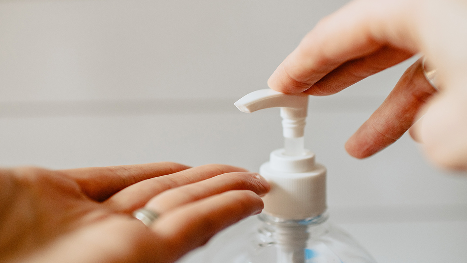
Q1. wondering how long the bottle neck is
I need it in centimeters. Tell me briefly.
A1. Roughly 3.1 centimetres at its longest.

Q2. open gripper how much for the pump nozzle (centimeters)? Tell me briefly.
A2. Close to 1.2 centimetres.

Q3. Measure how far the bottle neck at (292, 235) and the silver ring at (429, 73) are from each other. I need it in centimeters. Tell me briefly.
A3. Straight line: 9.3 centimetres.

